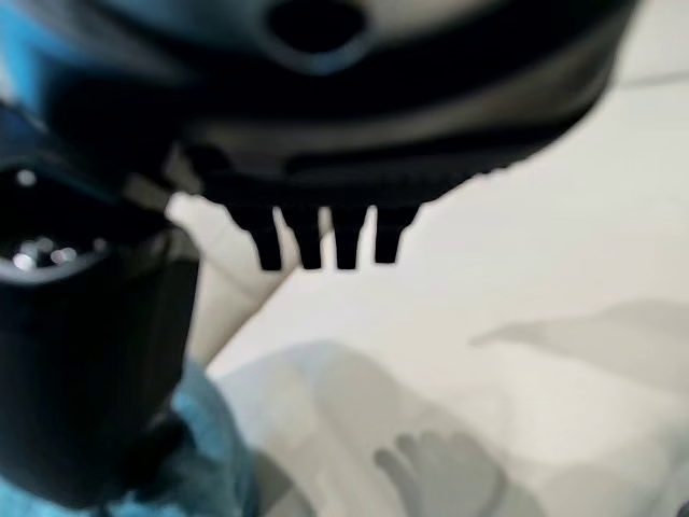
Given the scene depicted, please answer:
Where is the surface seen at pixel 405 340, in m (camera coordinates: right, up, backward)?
(0.071, -0.082, -0.372)

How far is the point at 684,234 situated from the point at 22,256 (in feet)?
1.266

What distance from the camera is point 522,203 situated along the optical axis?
15.04 inches

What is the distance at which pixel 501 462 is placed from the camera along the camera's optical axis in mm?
248

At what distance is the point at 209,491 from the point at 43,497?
0.044 m

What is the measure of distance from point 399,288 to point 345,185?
371 mm

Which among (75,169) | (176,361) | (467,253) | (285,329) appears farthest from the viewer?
(285,329)

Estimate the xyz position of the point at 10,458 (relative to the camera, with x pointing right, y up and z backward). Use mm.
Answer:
(-67, -38, -64)

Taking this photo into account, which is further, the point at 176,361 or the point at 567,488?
the point at 567,488

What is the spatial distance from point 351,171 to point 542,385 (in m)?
0.276

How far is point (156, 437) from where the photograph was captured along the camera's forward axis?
90 millimetres

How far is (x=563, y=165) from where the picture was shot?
0.377m

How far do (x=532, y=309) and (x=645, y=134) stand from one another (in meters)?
0.229

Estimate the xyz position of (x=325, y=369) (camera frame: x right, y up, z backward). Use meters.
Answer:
(-0.024, -0.133, -0.431)

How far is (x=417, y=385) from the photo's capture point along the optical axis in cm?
32.9

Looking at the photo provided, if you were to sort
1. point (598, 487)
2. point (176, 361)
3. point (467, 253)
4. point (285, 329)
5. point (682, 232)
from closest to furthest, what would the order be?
point (176, 361) → point (598, 487) → point (682, 232) → point (467, 253) → point (285, 329)

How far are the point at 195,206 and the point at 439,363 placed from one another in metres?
0.543

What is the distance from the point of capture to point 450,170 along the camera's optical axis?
63 mm

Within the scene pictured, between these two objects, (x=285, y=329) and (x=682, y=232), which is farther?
(x=285, y=329)

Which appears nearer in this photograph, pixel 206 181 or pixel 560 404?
pixel 206 181

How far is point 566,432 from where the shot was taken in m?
0.236

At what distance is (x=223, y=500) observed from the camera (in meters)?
0.108

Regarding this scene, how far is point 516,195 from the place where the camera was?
1.296 feet
